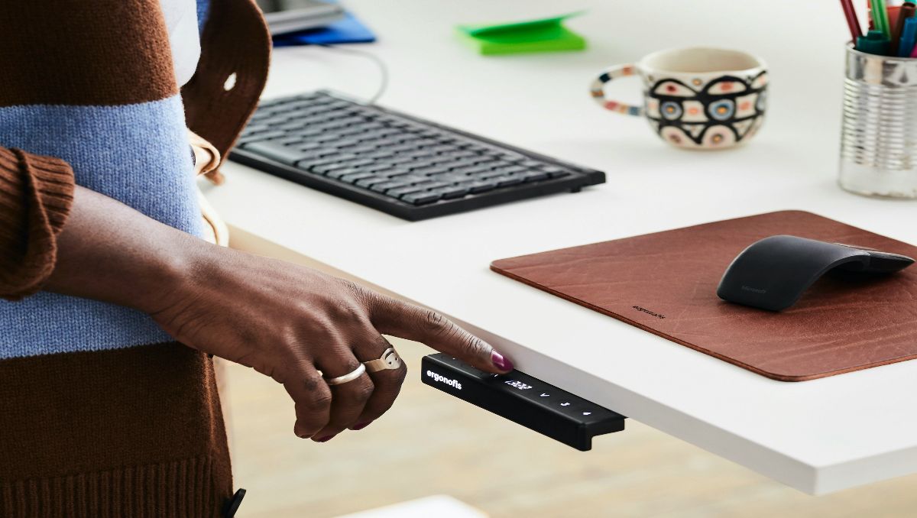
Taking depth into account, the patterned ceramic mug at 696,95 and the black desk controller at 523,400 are 464 mm apart.
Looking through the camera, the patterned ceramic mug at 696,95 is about 1471 mm away.
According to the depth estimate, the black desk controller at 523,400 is 1083 mm from the camera.
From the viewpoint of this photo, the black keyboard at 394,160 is 1401 mm away.
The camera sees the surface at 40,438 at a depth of 1113 mm.
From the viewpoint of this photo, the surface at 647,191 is 1368 mm away.
